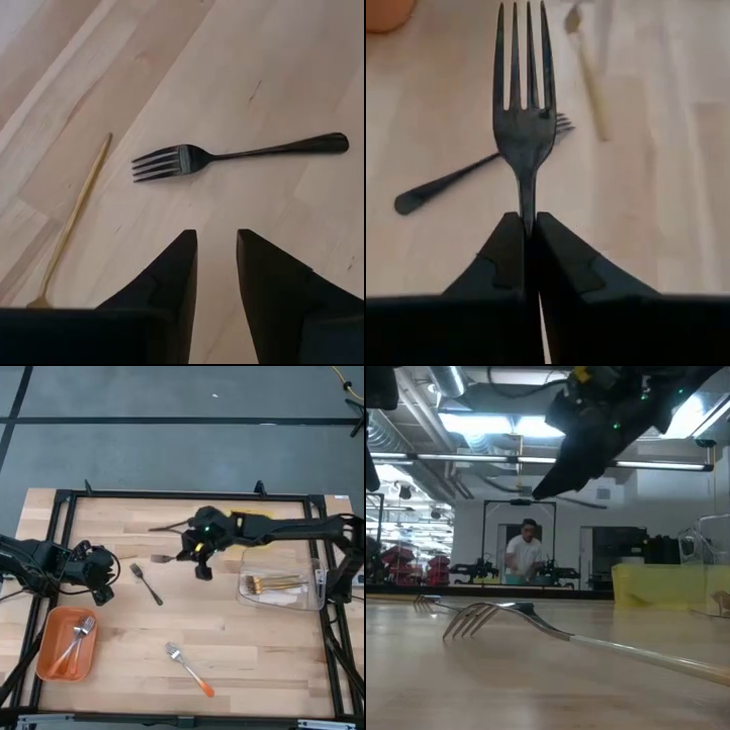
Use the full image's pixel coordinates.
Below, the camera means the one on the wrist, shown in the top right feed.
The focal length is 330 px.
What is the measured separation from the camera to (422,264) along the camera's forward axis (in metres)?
0.24

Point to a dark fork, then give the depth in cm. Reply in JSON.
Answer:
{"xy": [524, 111], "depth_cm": 11.7}

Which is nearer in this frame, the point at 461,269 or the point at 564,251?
the point at 564,251

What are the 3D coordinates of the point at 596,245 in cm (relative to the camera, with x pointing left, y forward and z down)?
(-3.7, 26.5, 4.9)

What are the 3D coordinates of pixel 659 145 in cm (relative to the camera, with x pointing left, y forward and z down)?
(-10.0, 31.7, -3.4)

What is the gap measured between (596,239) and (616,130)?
0.11 metres

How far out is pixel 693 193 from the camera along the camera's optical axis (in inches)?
11.73

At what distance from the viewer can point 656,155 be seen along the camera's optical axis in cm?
31.2

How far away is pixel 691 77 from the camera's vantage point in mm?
362

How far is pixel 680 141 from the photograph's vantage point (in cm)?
32.2

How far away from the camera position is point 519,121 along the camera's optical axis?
11.5 centimetres

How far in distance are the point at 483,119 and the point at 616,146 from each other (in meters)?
0.12

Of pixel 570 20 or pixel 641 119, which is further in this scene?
pixel 570 20

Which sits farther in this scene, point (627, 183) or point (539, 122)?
point (627, 183)

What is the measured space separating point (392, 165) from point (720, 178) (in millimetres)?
286

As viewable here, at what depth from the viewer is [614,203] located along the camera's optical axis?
0.28 m

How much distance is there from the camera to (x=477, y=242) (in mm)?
252

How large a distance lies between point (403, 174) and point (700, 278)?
0.819ft
